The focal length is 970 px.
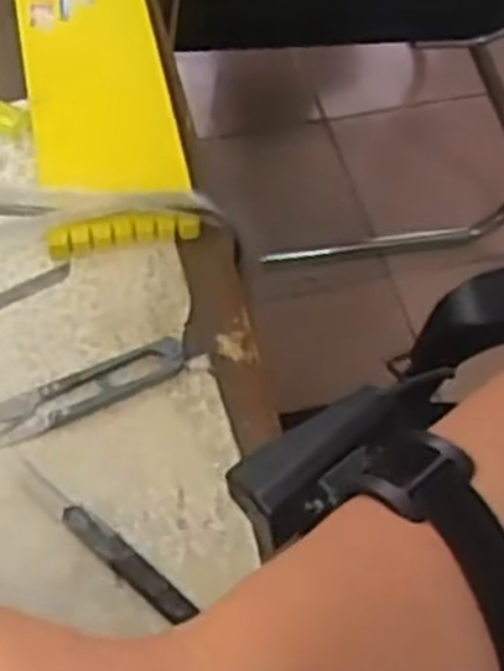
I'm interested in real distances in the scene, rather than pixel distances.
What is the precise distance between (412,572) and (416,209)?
48.84 inches

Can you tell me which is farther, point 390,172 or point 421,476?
point 390,172

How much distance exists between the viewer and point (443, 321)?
56.4 cm

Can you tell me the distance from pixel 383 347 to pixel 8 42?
0.87 meters

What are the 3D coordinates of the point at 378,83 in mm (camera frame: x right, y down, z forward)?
(229, -456, 1715)

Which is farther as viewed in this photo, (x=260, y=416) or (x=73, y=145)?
(x=73, y=145)

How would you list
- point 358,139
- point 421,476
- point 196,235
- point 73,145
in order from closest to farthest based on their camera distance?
point 421,476 < point 196,235 < point 73,145 < point 358,139

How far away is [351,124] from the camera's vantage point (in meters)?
1.51

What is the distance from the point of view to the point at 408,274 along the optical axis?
1.37 m

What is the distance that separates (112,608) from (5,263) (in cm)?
18.9

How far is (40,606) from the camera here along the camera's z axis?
426 mm

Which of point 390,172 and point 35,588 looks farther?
point 390,172

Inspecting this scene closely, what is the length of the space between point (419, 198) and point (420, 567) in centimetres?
124.5

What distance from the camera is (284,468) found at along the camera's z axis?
0.38 meters

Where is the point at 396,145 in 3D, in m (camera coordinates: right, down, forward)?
(0.231, -0.302, 1.517)

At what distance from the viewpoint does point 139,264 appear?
51.8cm

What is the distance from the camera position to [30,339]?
0.49 metres

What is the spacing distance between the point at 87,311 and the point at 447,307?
20.9cm

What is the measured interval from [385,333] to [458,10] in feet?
1.61

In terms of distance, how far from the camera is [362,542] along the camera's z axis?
324 millimetres

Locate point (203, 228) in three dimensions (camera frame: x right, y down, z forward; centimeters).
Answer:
(-2.6, -5.8, 51.9)

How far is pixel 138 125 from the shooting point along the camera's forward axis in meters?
0.72

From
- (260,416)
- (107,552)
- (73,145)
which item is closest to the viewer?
(107,552)
